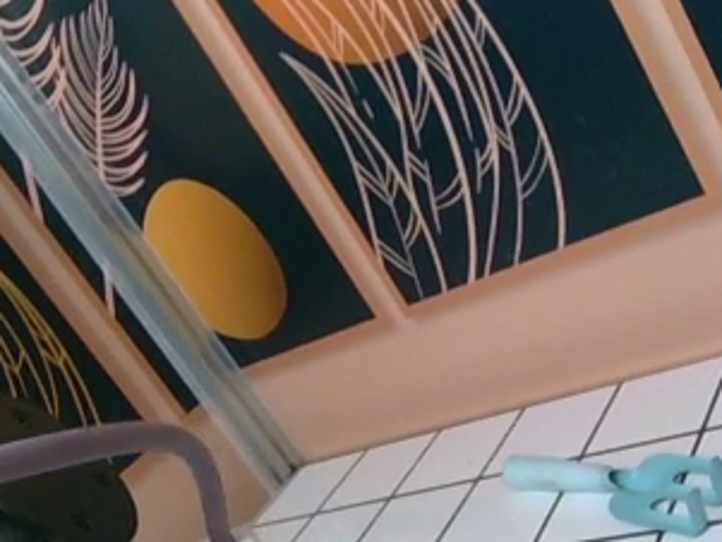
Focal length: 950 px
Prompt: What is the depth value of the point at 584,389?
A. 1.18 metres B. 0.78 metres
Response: B. 0.78 metres

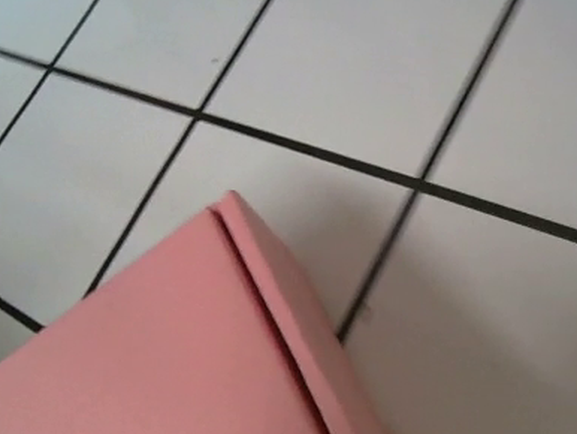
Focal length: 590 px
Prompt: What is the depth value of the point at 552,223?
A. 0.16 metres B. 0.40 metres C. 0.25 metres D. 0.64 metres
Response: A. 0.16 metres

